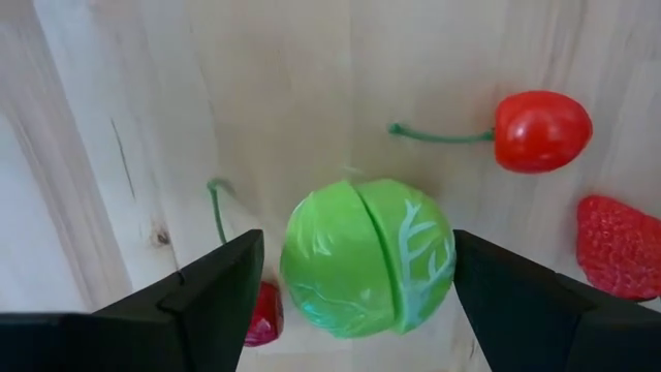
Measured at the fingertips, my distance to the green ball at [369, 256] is 1.9cm.
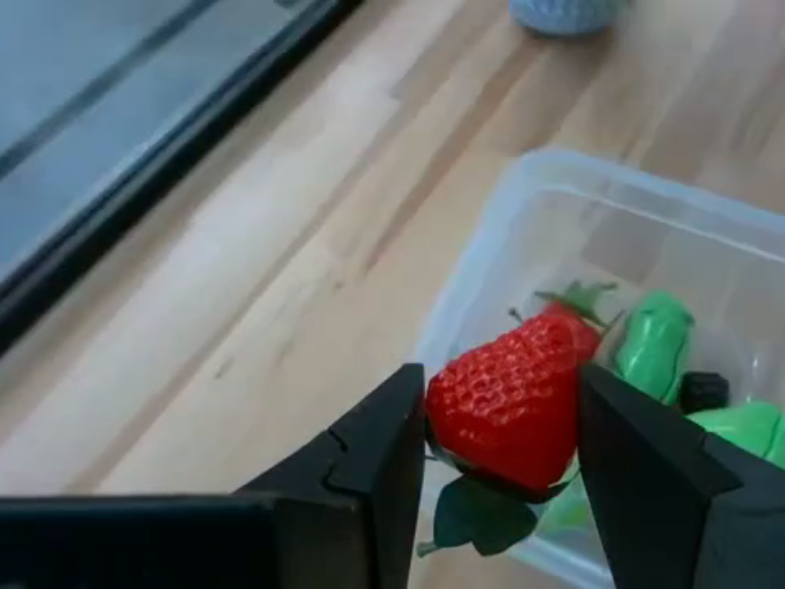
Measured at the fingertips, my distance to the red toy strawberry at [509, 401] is 1.3cm.
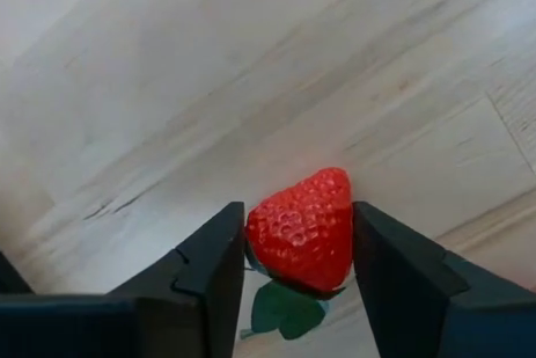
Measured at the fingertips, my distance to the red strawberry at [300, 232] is 1.2cm.
